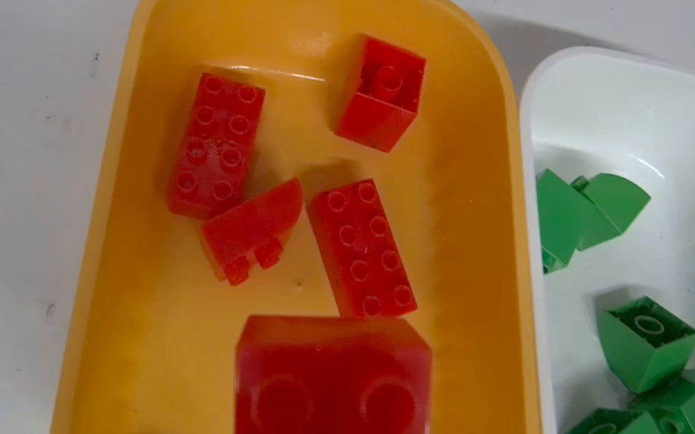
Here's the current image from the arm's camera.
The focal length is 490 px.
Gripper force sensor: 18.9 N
Query: Taking the long red brick near (331,405) as the reference, how far behind it is pixel (602,244) in depth? Measure in cm.
Result: 21.8 centimeters.
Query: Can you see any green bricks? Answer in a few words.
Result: Yes, there are some.
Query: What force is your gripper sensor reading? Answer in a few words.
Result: 18.9 N
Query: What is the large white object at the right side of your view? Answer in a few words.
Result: A white tub
Query: Judging from the image, how far is pixel (86,265) from the long red brick near (331,405)? Measure in cm.
Result: 11.6 centimeters.
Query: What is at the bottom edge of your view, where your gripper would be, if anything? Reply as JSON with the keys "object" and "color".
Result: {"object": "toy brick", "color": "red"}
Query: What's the camera depth reading for the yellow-orange tub near (150,382)? Measure in cm.
Result: 20.5 centimeters.
